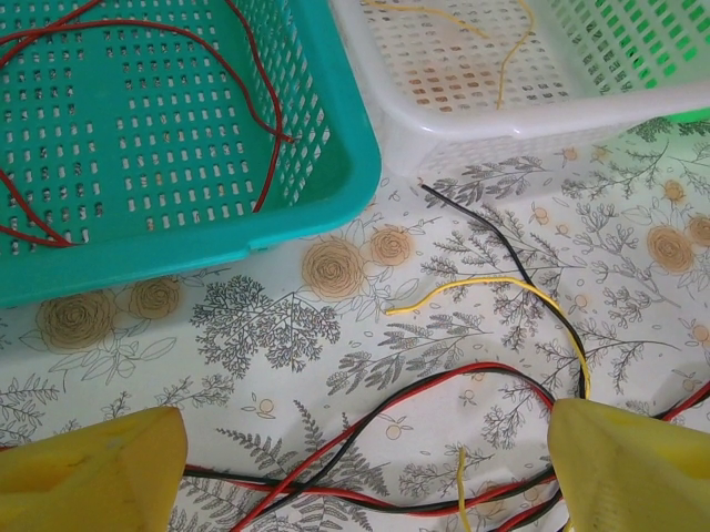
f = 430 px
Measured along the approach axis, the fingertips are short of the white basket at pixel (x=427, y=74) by 30.1 centimeters.
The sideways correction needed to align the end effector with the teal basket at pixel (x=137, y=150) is 14.5 centimeters to the left.
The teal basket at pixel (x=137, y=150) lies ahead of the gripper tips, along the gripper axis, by 21.1 centimeters.
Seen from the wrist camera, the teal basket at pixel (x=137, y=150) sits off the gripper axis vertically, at 1.9 centimeters up.
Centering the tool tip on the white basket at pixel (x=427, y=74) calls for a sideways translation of 5.1 centimeters to the right.
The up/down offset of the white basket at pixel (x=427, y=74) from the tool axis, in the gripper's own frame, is 6.0 centimeters up.
